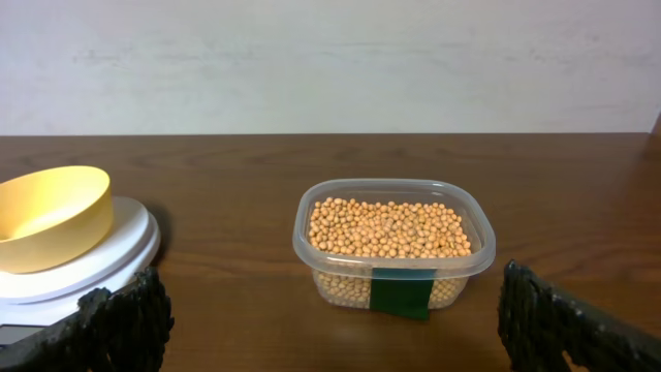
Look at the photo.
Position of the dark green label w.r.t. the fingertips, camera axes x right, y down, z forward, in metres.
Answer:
(0.057, 0.055, 0.174)
